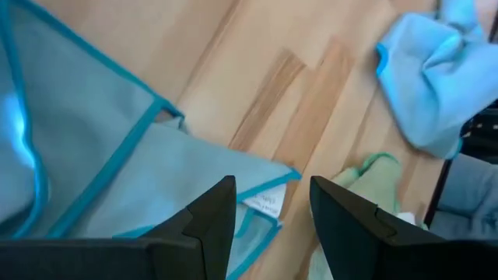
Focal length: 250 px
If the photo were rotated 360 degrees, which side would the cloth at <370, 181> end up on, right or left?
right
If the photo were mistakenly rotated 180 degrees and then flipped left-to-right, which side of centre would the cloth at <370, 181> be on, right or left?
right
